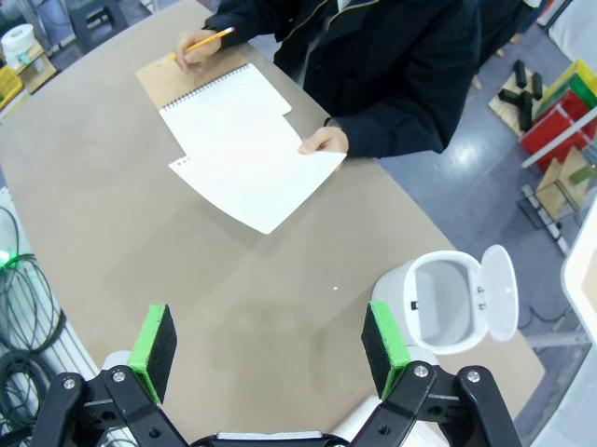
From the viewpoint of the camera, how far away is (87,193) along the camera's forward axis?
527 millimetres

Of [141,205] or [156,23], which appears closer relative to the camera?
[141,205]

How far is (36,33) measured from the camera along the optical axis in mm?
1436

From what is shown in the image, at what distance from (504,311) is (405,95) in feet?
1.36

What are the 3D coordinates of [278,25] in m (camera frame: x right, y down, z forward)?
(-0.045, -0.455, 0.652)

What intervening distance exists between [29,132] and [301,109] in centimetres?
59.3

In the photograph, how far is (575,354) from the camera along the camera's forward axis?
56.73 inches

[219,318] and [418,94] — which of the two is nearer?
[219,318]

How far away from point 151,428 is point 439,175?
1.78 m

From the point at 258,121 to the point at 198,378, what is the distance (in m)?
0.45

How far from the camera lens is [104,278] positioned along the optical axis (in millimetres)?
491

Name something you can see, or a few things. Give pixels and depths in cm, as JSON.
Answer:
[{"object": "small white bin", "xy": [446, 303], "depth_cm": 50.0}]

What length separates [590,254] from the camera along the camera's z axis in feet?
2.03

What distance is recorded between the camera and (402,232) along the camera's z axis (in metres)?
0.56

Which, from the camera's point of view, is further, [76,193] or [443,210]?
[443,210]

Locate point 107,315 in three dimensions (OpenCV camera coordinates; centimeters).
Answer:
(-30.8, 13.5, 47.7)

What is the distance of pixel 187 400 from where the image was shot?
17.93 inches

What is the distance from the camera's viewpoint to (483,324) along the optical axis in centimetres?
39.9
